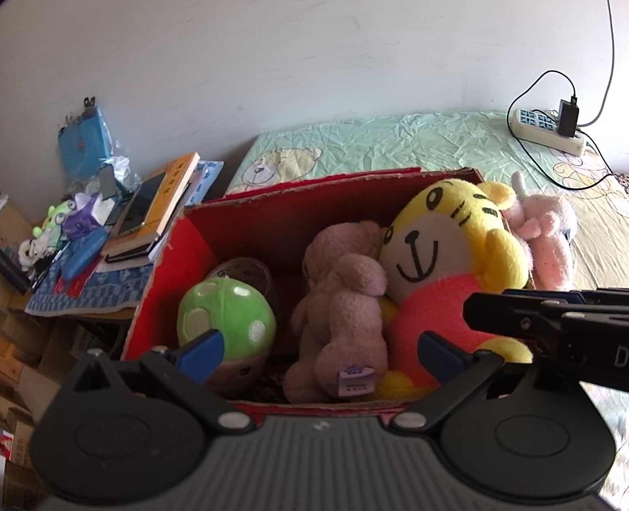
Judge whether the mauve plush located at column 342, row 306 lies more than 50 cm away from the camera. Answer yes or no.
no
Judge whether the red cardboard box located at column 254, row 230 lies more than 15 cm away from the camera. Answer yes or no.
yes
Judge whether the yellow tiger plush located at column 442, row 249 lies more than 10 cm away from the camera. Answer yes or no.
yes
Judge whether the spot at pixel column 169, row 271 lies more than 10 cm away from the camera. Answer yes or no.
yes
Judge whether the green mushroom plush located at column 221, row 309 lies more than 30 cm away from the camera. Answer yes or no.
no
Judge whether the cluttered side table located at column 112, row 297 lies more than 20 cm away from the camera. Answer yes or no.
yes
